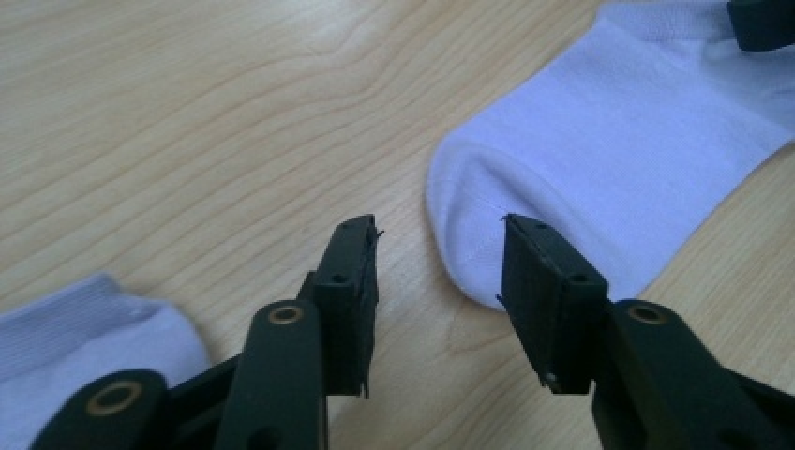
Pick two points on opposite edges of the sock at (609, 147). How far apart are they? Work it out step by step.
True size ≈ 8.1 cm
Endpoints: (544, 69), (685, 238)
Size in the image = √((685 − 544)² + (238 − 69)²) = 220 px
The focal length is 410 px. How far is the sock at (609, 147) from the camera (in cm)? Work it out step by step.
Distance from the camera = focal length × true size / size in the image = 410 × 8.1 / 220 = 15.1 cm
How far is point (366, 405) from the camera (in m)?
0.111
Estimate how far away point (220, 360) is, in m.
0.114
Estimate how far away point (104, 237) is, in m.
0.128
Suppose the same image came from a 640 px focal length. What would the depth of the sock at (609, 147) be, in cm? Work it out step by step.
Distance from the camera = focal length × true size / size in the image = 640 × 8.1 / 220 = 23.6 cm
